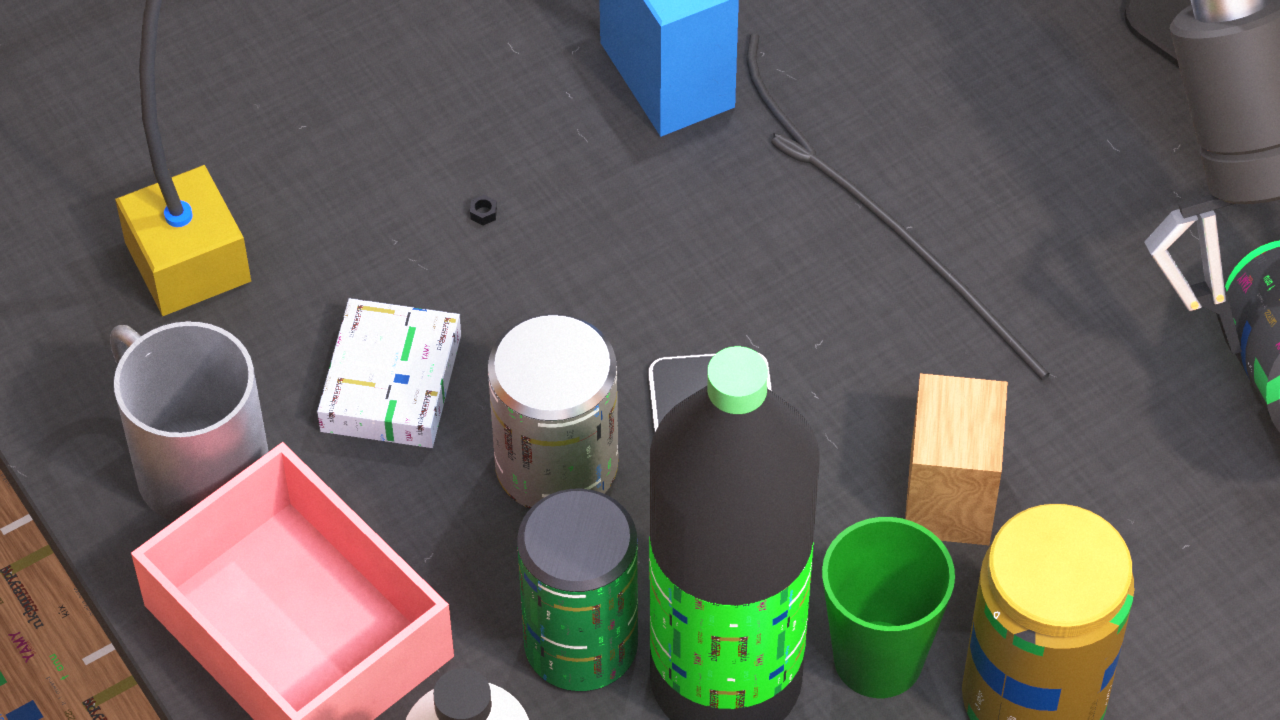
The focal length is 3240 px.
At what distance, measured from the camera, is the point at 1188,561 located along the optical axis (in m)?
1.910

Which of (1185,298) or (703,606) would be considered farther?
(1185,298)

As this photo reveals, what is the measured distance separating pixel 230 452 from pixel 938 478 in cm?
40.9

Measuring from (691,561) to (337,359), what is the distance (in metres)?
0.361

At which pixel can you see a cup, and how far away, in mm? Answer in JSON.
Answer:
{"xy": [885, 592], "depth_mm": 1862}

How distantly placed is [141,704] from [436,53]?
0.795m

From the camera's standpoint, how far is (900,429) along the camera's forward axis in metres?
1.963

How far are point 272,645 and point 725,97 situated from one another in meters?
0.478

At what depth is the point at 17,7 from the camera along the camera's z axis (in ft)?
7.068

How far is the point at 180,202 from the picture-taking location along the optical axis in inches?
78.12

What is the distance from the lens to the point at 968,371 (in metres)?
1.987

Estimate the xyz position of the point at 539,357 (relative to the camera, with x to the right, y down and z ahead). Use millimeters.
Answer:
(-58, -1, 1861)

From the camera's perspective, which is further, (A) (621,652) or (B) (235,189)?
(B) (235,189)

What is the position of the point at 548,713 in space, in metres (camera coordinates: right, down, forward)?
(-0.052, 0.202, 1.855)

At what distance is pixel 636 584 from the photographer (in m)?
1.810

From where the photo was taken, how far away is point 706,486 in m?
1.644

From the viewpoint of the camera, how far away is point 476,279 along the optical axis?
202.7cm

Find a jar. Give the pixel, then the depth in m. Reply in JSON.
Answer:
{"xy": [1048, 618], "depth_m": 1.715}

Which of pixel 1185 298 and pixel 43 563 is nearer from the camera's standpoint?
pixel 1185 298
